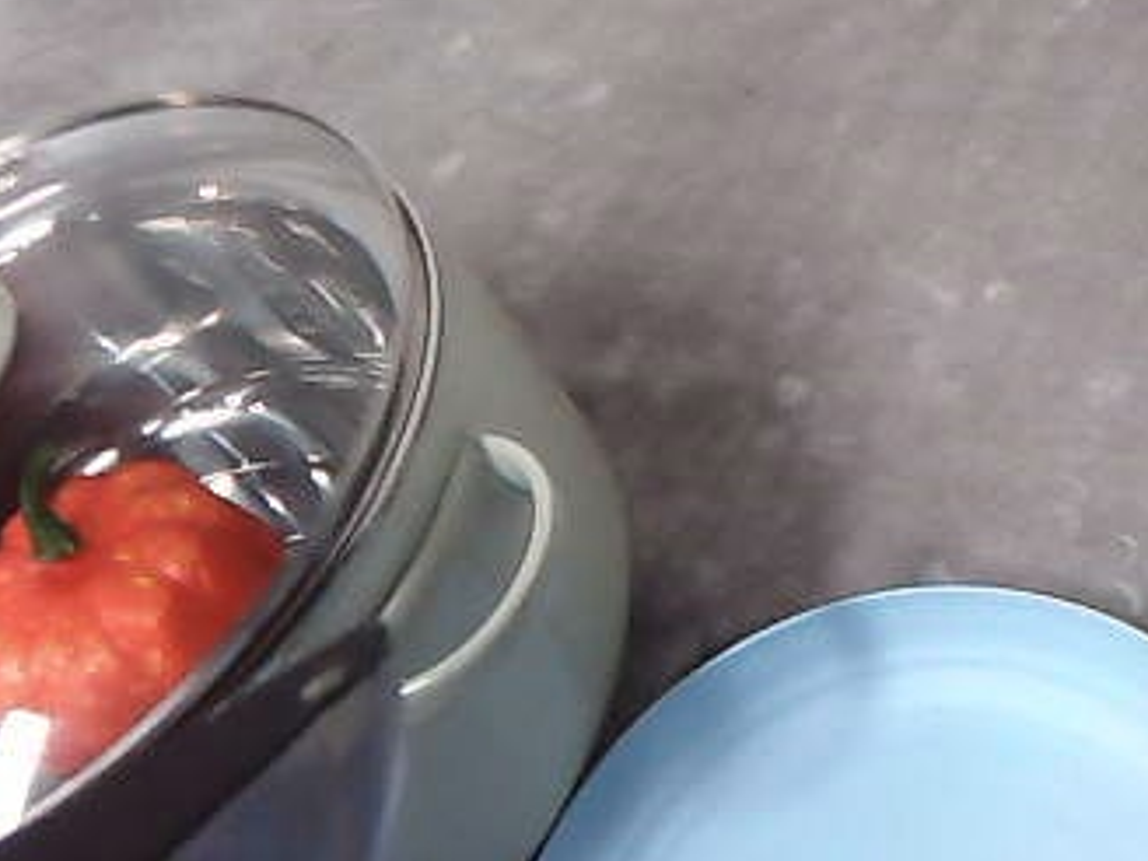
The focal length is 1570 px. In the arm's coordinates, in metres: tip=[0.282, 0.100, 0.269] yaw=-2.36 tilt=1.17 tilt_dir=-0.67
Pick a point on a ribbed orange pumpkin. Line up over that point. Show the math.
Ribbed orange pumpkin: at (113, 607)
Spot straight below the gripper: below the picture
Offset right in the picture ≈ -0.209 m
Offset up in the picture ≈ 0.150 m
Picture right, in the arm's axes = (cos(yaw), sin(yaw)) = (cos(-2.36), sin(-2.36)) = (-0.710, -0.704)
Picture up, in the arm's axes = (-sin(yaw), cos(yaw)) = (0.704, -0.710)
Move = offset right * picture right + offset up * picture up = -0.209 * (-0.710, -0.704) + 0.150 * (0.704, -0.710) = (0.254, 0.041) m
Target = tip + move = (0.282, 0.100) + (0.254, 0.041) = (0.536, 0.141) m
Length of the move = sqrt(0.254^2 + 0.041^2) = 0.257 m
Lined up to begin with (within 0.02 m)? 0.257 >= 0.02, so no
